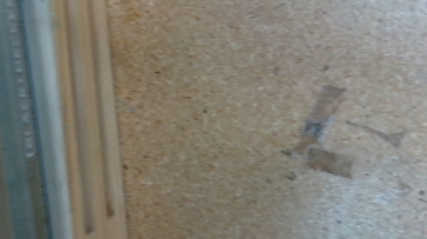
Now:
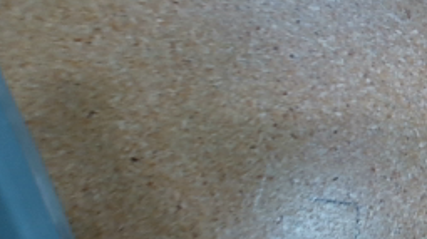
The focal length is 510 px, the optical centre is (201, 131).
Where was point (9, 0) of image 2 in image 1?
out of view
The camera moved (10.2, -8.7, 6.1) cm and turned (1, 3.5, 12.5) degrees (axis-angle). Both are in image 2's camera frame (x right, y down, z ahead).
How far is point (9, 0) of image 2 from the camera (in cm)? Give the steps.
Same point in image 1: out of view, so can't triangulate
Depth ≈ 19.0 cm
